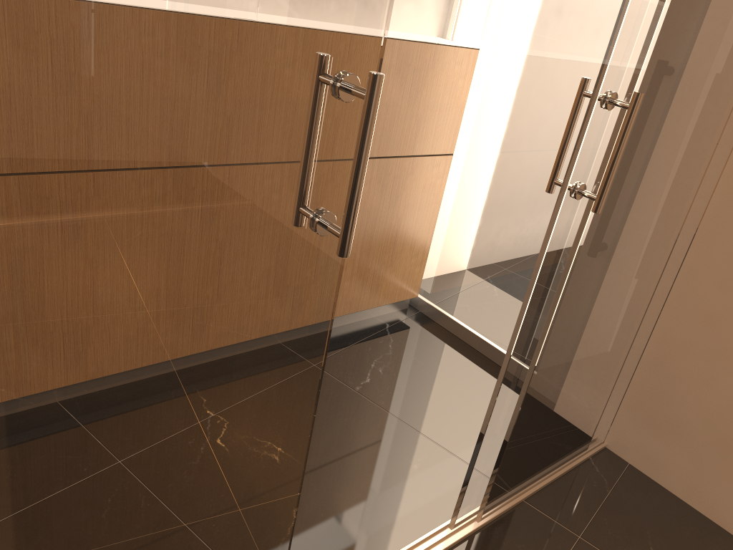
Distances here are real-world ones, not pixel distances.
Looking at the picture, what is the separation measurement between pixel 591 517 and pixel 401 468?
0.74 metres

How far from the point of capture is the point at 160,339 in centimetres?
103

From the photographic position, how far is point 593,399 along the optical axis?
96.8 inches

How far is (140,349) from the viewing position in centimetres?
102

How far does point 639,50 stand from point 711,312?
1.23 meters

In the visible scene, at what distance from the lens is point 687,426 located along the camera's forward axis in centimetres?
253

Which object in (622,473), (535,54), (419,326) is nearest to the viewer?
(622,473)

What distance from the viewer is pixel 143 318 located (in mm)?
994

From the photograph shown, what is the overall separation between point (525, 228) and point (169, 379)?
2.28 meters

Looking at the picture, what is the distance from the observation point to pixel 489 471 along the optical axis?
218 cm

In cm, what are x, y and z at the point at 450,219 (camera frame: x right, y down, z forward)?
(45, -30, 338)

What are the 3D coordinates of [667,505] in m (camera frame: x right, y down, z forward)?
(1.20, 0.92, 2.54)

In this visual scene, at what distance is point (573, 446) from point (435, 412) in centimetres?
59

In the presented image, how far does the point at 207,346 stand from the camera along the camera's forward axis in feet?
3.63

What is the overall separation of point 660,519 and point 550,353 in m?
1.01

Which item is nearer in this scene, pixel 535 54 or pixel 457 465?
pixel 457 465

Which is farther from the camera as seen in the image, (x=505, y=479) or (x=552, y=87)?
(x=552, y=87)

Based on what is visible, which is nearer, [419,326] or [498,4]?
[498,4]

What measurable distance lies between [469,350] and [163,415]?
2.43 m

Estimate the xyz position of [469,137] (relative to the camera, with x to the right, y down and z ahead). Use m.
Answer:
(0.52, -0.69, 3.20)

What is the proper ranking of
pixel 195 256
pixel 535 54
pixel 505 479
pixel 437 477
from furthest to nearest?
pixel 535 54 → pixel 437 477 → pixel 505 479 → pixel 195 256

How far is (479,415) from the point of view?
112 inches

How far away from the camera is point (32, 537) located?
1042 mm
